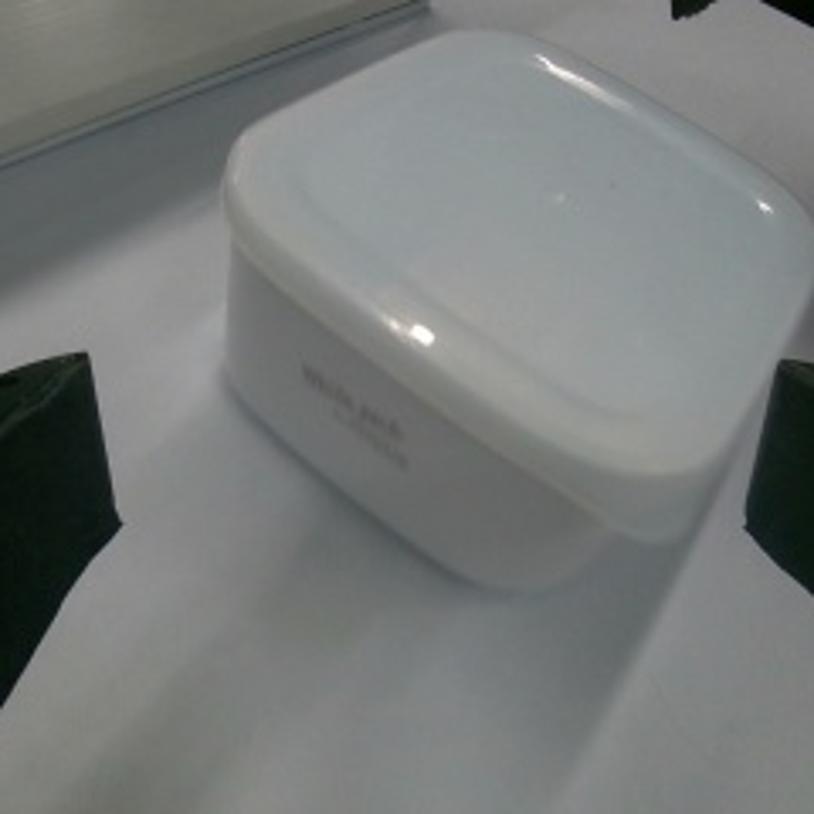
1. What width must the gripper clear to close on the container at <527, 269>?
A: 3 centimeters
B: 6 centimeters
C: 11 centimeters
C
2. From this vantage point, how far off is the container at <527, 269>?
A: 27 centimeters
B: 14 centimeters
B
